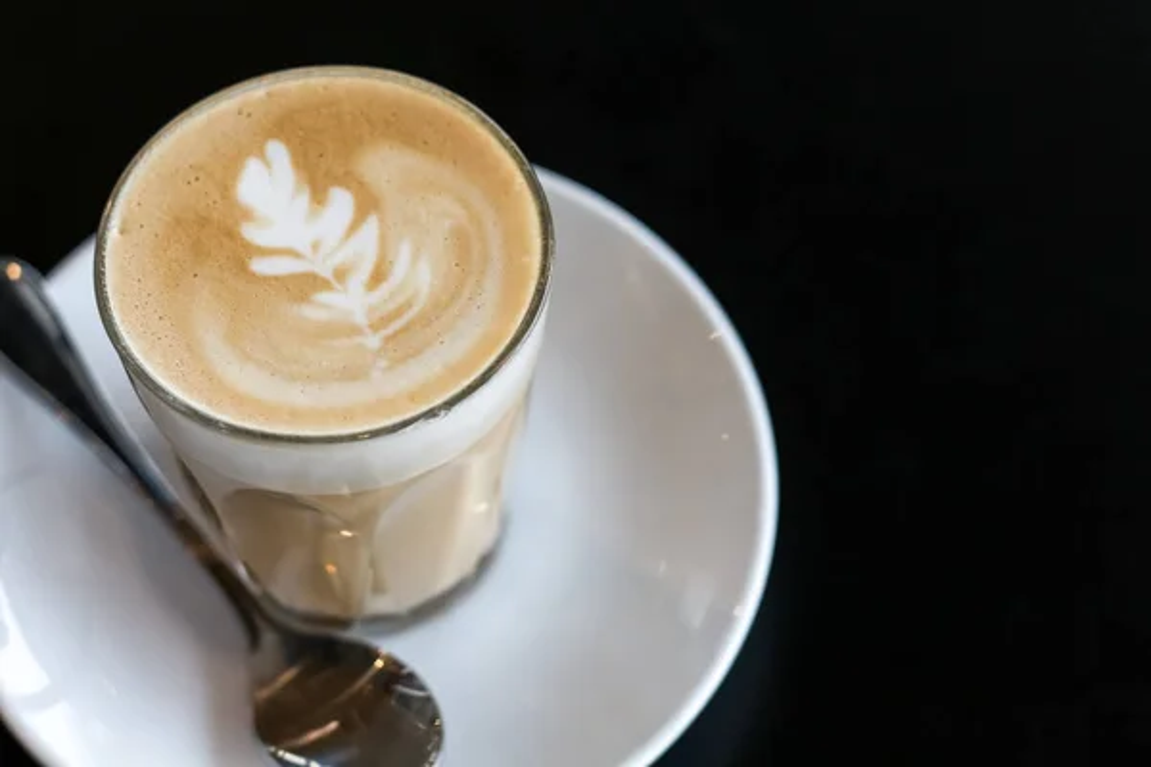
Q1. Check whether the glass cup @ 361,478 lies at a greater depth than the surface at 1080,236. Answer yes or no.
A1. No

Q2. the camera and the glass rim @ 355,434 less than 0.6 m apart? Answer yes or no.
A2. Yes

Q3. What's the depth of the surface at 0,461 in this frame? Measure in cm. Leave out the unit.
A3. 37.9

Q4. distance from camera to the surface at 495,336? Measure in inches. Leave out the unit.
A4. 13.2

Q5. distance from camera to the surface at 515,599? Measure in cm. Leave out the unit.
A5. 38.6

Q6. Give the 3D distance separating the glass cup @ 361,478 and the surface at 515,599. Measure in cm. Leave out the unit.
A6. 6.1

